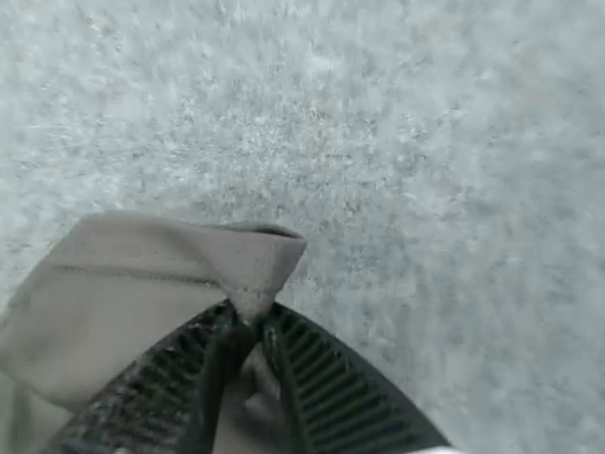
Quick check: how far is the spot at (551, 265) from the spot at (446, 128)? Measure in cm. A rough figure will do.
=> 7 centimeters
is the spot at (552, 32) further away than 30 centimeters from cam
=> no
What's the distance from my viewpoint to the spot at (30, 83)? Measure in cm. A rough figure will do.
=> 23 centimeters
